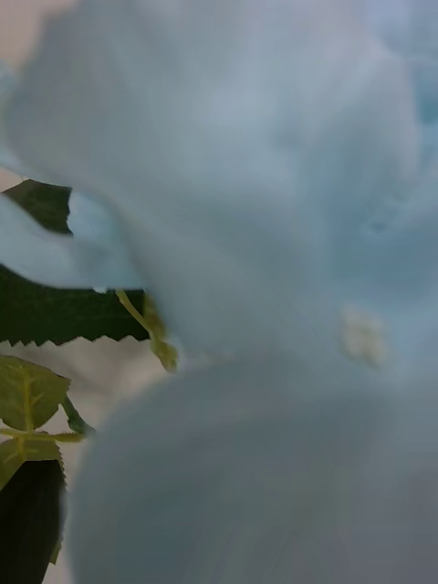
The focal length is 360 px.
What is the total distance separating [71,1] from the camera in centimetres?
11.5
